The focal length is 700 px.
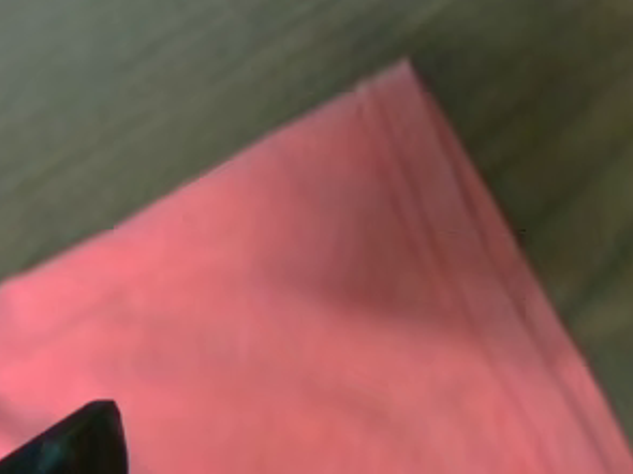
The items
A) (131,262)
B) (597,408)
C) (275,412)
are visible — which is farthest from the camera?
(131,262)

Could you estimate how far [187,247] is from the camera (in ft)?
0.71

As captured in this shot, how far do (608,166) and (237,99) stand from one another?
115 millimetres

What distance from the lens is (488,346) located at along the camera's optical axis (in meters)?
0.19

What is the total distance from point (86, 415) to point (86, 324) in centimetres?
13.5

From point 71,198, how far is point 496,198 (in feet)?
0.44

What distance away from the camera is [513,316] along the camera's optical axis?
0.19 m

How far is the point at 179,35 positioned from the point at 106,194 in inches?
2.27

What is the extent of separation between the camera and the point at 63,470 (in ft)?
0.27

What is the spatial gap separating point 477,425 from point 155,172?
0.12 metres

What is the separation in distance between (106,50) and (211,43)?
0.123 ft

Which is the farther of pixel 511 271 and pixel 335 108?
pixel 335 108

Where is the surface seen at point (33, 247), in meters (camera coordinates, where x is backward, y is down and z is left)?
(-0.229, 0.003, 0.089)

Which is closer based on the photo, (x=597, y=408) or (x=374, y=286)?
(x=597, y=408)

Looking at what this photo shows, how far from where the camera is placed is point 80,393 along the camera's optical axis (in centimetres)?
21.5

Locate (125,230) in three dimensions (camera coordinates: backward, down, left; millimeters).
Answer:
(-223, -2, 59)

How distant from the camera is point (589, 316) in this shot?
184 mm

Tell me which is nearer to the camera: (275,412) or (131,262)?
(275,412)

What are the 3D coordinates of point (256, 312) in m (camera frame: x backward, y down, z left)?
(-0.207, 0.022, 0.017)

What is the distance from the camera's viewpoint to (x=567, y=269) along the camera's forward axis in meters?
0.19

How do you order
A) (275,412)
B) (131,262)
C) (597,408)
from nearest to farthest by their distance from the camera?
(597,408)
(275,412)
(131,262)

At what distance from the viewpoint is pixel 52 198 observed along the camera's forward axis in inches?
9.11

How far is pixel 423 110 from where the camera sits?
20.7 centimetres
